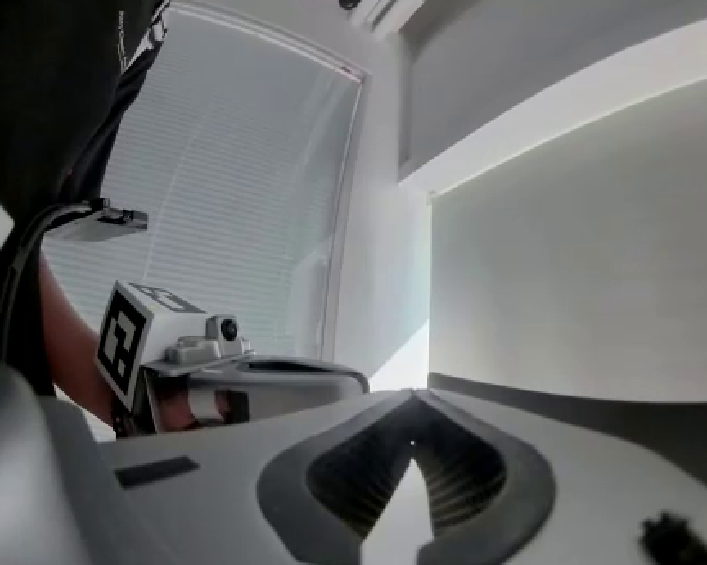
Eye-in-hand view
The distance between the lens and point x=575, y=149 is 0.469 metres.
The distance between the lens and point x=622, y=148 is 0.341 metres.
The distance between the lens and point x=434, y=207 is 1.029 metres.
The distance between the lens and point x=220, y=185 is 0.775 metres.
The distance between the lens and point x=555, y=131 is 0.525 metres.
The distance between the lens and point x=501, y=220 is 0.696 metres.
